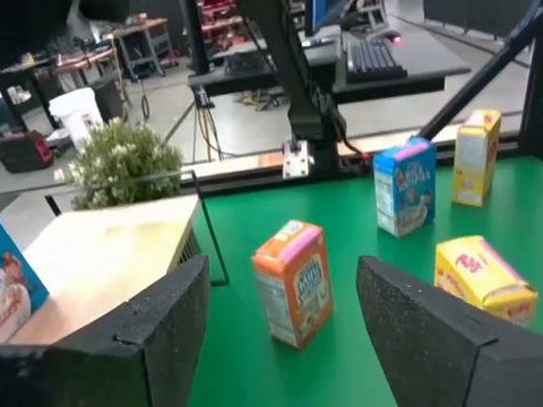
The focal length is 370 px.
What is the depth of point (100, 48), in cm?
468.5
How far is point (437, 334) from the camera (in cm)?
6.8
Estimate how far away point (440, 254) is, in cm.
31.9
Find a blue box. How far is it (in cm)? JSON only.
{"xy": [404, 165], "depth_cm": 47.4}
